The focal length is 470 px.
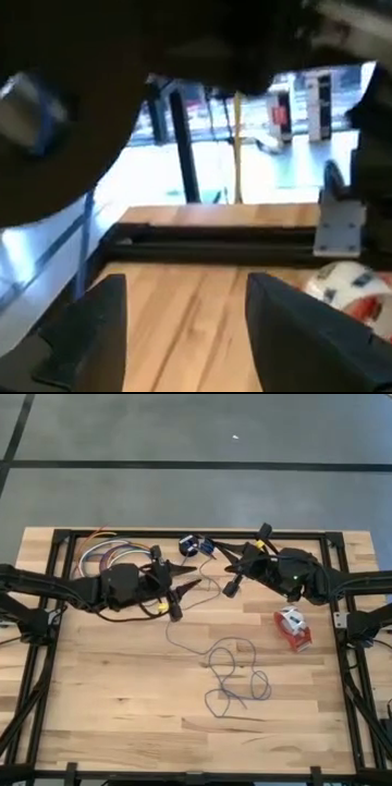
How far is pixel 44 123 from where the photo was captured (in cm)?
11.3

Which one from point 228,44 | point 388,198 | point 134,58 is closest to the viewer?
point 134,58

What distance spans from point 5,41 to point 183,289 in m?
0.509

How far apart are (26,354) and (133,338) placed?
46.4 centimetres

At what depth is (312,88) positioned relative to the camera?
310.4 cm

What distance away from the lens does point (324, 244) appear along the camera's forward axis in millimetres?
586

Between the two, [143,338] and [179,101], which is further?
[179,101]

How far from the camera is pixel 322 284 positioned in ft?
1.360

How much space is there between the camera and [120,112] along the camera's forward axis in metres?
0.124

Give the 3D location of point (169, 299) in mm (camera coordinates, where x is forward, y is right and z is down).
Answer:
(565, -33, 125)

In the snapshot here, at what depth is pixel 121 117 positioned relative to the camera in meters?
0.125

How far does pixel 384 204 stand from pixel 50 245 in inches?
88.87

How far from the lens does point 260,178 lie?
288.2cm

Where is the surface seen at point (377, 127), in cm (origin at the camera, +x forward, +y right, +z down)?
(15.8, 5.6, -2.1)

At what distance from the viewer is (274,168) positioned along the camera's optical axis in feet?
9.790

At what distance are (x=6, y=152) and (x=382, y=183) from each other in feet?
1.541

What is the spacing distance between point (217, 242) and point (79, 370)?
58.7 cm

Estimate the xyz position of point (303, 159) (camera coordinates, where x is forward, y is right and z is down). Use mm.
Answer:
(3033, 651, -221)

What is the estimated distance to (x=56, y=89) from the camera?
10.8 centimetres

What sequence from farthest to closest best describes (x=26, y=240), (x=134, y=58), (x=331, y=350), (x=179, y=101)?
(x=26, y=240)
(x=179, y=101)
(x=134, y=58)
(x=331, y=350)

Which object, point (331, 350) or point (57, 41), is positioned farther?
point (57, 41)

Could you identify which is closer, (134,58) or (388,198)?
(134,58)

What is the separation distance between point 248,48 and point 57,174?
7.8 centimetres
